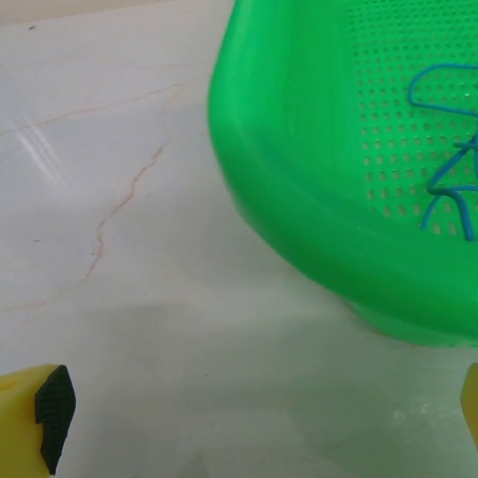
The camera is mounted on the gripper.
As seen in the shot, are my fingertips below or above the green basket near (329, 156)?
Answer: The fingertips appear below the green basket near (329, 156) in the shot.
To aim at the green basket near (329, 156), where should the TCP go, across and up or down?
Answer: 3.1cm to the right and 2.5cm up in the gripper's own frame.
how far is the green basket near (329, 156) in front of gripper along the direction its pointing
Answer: That'd be 12.0cm.
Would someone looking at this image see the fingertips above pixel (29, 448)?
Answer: Yes.
